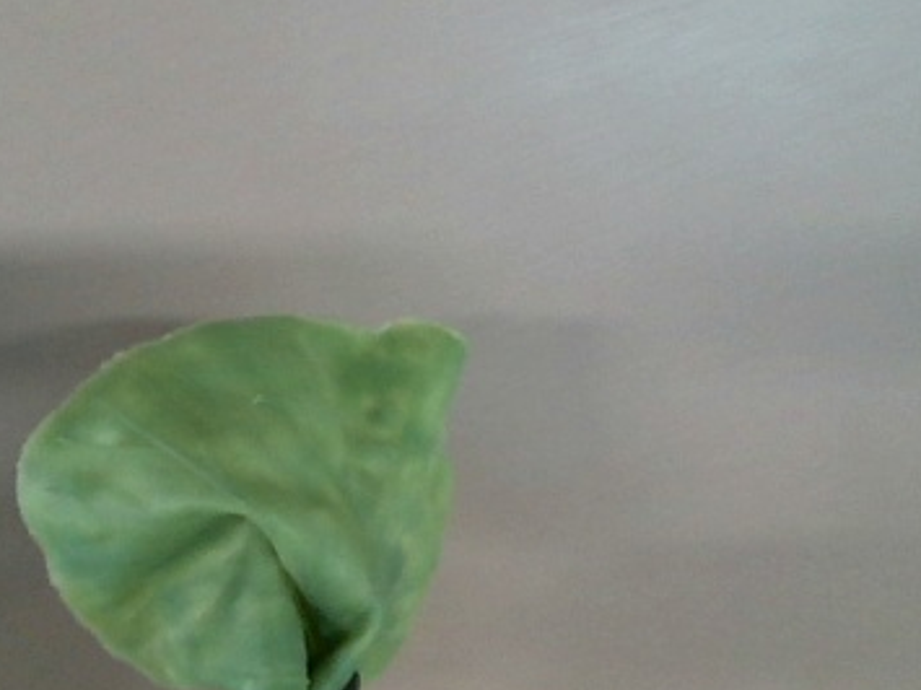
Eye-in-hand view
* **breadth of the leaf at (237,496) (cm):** 6.4
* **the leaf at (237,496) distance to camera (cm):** 14.4
